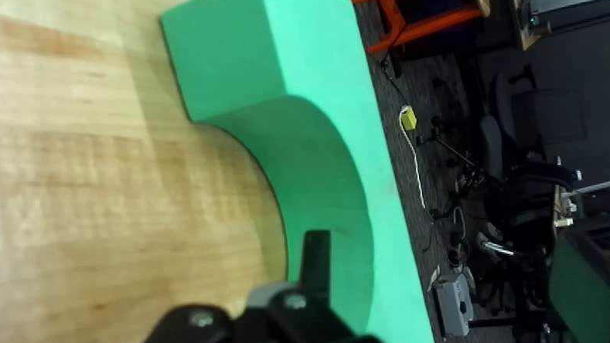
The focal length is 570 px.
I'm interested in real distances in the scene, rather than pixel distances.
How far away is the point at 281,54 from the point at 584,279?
4.06 inches

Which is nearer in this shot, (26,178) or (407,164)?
(26,178)

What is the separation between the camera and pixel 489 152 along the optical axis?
402.9 centimetres

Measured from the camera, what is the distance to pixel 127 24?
168 millimetres

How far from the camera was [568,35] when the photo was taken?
438.5 cm

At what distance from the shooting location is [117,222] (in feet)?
0.495

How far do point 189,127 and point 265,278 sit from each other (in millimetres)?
60

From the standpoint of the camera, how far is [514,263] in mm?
4231

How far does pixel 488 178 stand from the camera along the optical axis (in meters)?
4.106

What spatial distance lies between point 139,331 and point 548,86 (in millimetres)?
4864

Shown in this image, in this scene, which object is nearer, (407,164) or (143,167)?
(143,167)

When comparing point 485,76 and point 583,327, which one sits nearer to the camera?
point 583,327

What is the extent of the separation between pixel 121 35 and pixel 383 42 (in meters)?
3.400

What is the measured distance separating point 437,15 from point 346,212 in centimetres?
358.8

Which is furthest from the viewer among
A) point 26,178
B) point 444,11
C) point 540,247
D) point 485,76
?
point 485,76

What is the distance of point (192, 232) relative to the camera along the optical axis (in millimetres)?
174

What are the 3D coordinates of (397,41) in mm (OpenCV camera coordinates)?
(560, -789, 3447)

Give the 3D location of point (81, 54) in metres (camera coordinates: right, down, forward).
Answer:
(-0.057, -0.030, 0.152)

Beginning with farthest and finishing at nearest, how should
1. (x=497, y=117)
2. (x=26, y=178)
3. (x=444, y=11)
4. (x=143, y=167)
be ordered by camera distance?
1. (x=497, y=117)
2. (x=444, y=11)
3. (x=143, y=167)
4. (x=26, y=178)

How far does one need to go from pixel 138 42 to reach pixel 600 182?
4960 mm

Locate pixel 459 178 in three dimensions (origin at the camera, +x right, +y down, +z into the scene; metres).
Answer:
(1.313, 0.055, 4.734)

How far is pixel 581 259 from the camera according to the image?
0.144 metres

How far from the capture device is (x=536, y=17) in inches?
164.71
